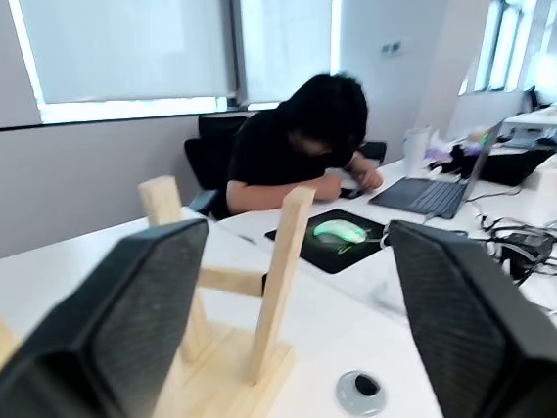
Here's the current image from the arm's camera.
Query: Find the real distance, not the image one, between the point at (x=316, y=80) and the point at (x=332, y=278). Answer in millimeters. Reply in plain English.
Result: The point at (x=316, y=80) and the point at (x=332, y=278) are 617 millimeters apart.
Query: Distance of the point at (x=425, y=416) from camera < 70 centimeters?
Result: yes
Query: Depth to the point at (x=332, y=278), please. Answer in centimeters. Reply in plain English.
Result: From the lens, the point at (x=332, y=278) is about 55.2 centimeters away.
